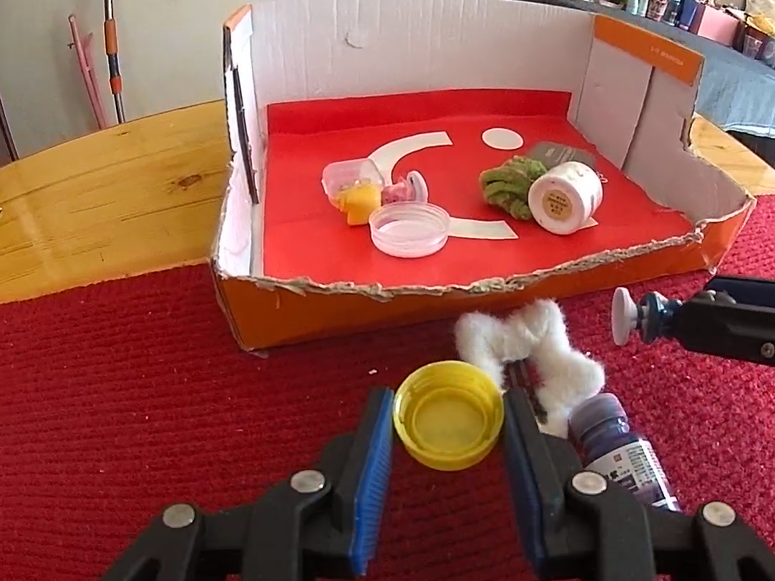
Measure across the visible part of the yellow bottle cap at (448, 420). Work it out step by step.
Real size ≈ 3.1 cm
Edge pixels: (448, 360), (448, 471)
Size in the image = 471 - 360 = 111 px
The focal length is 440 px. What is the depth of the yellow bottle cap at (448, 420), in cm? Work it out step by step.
Depth = focal length * real size / size in the image = 440 * 3.1 / 111 = 12.3 cm
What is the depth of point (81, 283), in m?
0.193
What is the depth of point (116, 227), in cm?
23.0
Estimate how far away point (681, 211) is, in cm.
26.9
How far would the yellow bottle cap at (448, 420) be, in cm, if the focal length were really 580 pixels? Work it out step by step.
Depth = focal length * real size / size in the image = 580 * 3.1 / 111 = 16.2 cm
